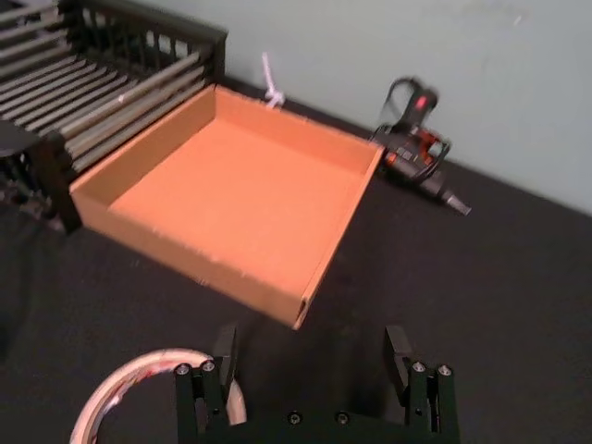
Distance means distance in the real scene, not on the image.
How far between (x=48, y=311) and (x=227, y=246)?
131mm

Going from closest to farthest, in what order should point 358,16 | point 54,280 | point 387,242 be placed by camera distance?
1. point 54,280
2. point 387,242
3. point 358,16

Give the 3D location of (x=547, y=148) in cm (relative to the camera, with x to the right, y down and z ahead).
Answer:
(27.1, -8.6, 39.3)

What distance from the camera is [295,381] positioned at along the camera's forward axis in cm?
23.6

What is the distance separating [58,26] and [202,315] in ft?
1.30

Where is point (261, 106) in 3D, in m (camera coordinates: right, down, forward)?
(-0.039, -0.127, 0.384)

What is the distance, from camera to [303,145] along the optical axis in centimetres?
39.3

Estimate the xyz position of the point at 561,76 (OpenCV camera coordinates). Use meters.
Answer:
(0.253, -0.146, 0.348)

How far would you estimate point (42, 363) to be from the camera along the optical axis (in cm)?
22.3

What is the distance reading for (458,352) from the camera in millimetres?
265

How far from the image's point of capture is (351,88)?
1.445 feet

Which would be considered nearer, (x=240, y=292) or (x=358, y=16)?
(x=240, y=292)

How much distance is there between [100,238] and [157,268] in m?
0.06

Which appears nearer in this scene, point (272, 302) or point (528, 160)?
point (272, 302)

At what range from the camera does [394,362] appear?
0.531 ft

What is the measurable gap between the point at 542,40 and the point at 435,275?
0.800 ft

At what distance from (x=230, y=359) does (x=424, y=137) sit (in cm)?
30.7

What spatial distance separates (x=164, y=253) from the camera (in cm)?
27.0

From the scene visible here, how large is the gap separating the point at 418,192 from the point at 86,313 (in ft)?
1.03

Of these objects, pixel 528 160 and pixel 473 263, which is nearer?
pixel 473 263

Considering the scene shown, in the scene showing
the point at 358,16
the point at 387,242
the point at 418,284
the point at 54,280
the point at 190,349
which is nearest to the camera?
the point at 190,349

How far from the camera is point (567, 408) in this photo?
9.73 inches

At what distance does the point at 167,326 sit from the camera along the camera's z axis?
0.819ft
